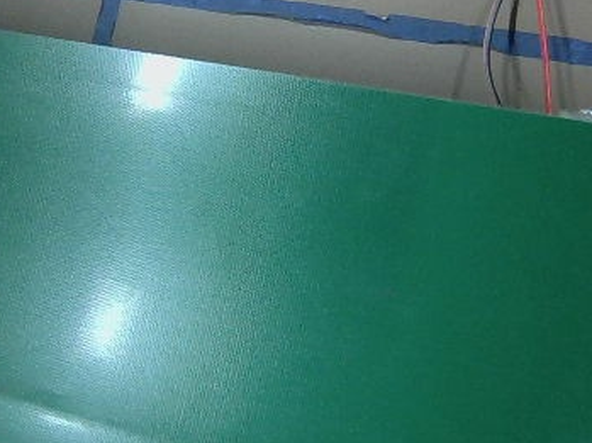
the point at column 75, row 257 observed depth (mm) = 285
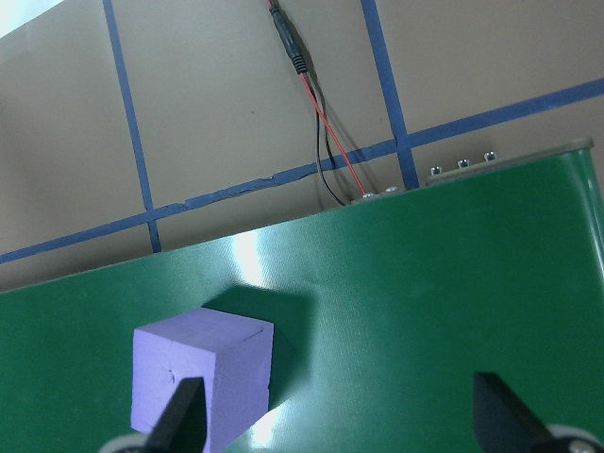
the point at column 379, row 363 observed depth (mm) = 251
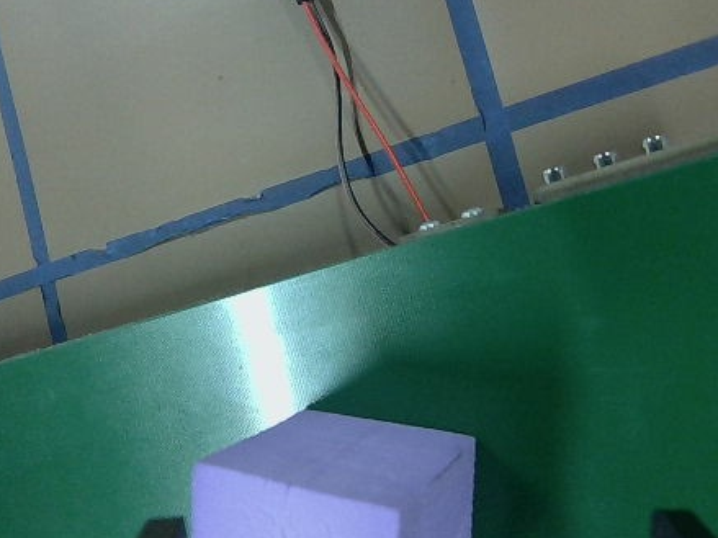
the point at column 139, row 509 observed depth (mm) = 275
